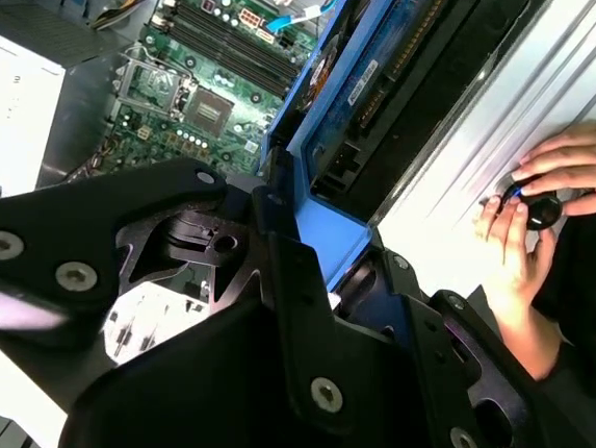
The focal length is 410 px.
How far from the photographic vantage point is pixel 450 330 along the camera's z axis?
11.6cm

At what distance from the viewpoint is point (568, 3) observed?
414 millimetres

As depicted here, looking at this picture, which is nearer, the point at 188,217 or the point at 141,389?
the point at 141,389

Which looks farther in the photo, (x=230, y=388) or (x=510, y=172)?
(x=510, y=172)

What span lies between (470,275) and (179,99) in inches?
17.48

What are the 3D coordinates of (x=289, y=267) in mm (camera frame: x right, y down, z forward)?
(-2, 9, 88)

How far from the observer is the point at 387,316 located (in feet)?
0.35

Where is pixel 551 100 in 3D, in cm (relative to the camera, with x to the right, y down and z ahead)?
(28.4, -13.8, 46.1)

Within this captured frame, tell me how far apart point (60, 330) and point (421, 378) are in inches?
2.53

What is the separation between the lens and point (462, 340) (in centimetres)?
11.2

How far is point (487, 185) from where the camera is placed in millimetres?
513

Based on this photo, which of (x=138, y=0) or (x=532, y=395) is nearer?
(x=532, y=395)

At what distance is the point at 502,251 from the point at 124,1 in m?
0.49

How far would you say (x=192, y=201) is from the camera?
3.83 inches

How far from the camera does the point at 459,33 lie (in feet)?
0.38

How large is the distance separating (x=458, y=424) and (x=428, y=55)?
96 mm

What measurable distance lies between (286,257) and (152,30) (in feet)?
1.29

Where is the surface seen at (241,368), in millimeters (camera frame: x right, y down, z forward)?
(-10, 24, 70)

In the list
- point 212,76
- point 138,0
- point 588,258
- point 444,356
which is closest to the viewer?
point 444,356

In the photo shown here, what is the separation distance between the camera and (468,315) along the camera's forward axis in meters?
0.12

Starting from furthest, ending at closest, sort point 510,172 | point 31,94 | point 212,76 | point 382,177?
point 510,172 > point 212,76 > point 31,94 > point 382,177

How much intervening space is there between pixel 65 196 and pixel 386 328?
7.9cm

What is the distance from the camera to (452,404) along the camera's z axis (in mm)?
77
